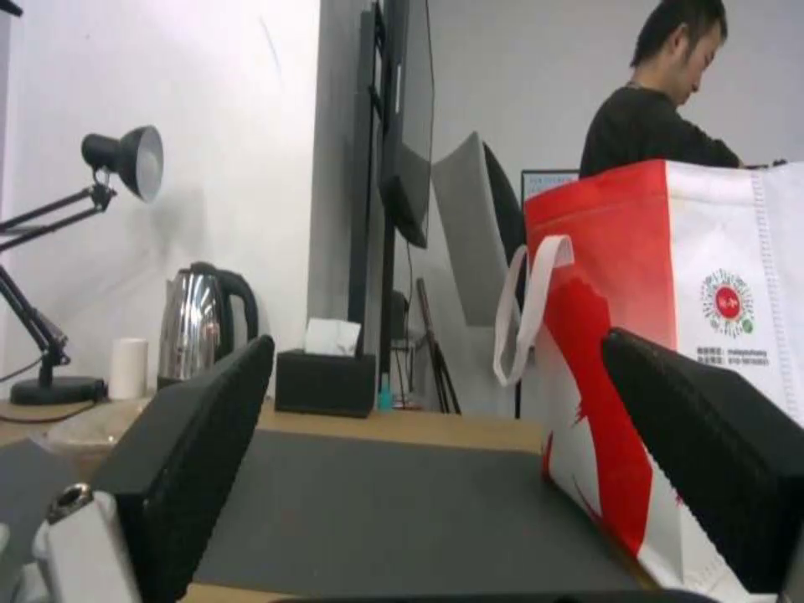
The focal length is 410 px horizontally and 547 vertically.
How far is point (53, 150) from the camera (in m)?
1.069
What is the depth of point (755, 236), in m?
0.349
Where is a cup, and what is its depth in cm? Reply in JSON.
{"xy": [130, 353], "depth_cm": 83.1}
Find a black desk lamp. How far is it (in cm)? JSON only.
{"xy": [135, 157], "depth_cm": 80.0}
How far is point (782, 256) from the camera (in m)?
0.346
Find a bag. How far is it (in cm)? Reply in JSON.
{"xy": [679, 254], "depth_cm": 34.4}
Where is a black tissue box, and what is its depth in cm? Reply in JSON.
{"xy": [316, 383], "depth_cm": 86.2}
